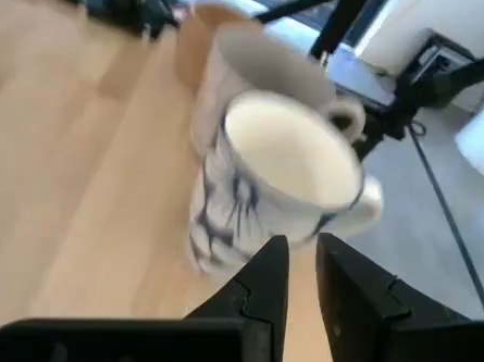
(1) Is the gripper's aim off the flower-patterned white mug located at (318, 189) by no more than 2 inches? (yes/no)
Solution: yes
